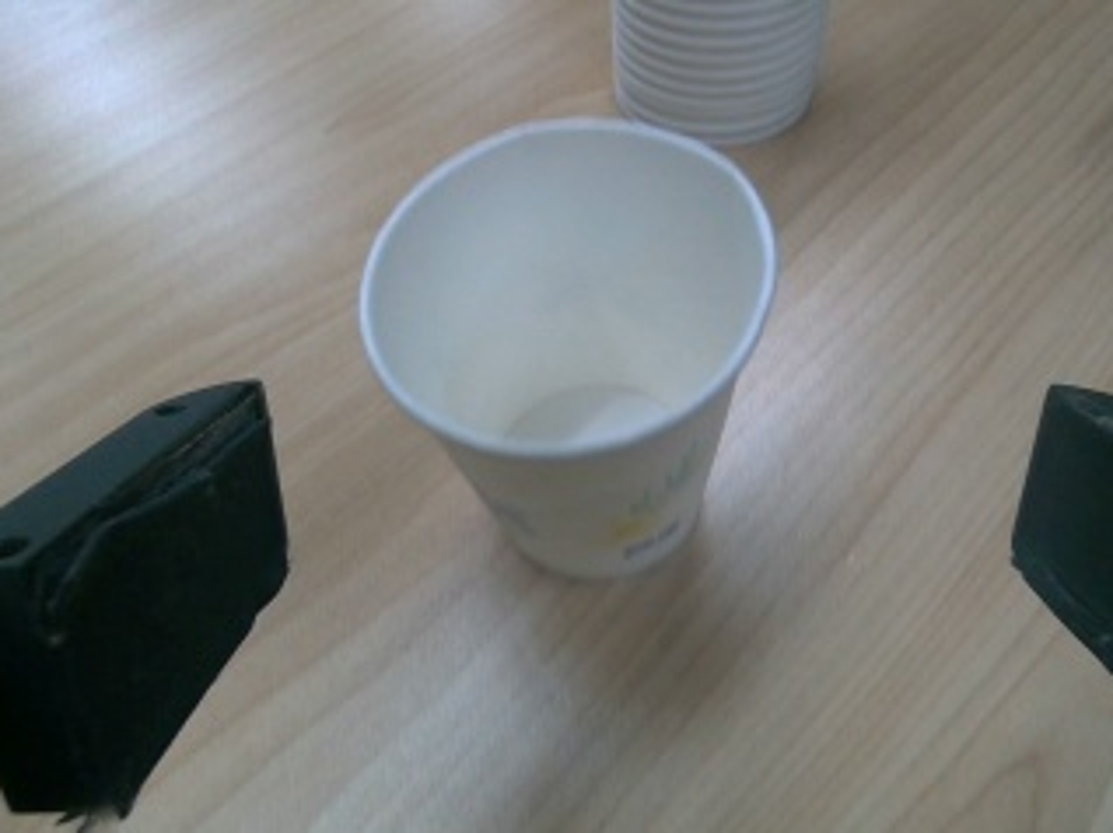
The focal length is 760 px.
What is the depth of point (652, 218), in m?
0.160
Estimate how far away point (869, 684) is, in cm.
16.5
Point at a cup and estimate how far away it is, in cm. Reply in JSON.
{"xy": [579, 344], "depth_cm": 19.5}
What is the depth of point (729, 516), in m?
0.188
